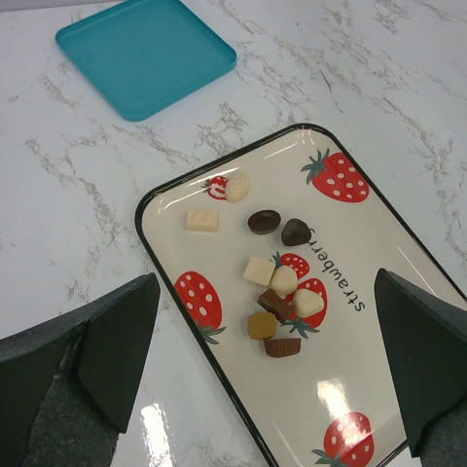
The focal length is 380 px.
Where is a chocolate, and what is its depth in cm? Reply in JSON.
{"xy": [278, 301], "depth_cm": 38.3}
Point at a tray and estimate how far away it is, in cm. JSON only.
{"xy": [234, 389], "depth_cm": 36.0}
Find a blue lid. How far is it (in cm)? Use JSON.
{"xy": [147, 53], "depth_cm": 52.0}
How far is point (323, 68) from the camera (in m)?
0.55
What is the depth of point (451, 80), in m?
0.57
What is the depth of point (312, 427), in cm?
35.7
